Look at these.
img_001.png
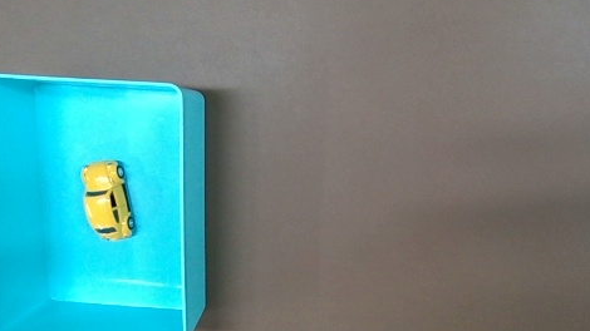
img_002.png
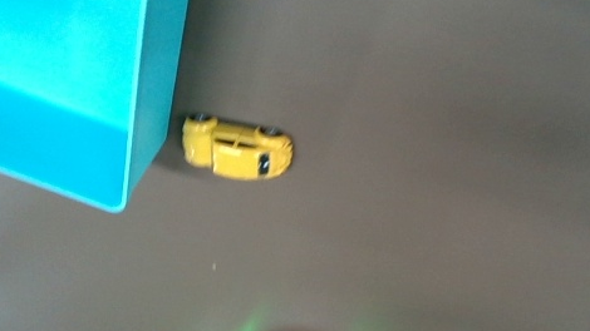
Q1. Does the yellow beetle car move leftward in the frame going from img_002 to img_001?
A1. yes

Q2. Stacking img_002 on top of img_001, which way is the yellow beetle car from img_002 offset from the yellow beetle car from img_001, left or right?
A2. right

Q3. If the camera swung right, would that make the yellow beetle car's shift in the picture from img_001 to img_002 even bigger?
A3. no

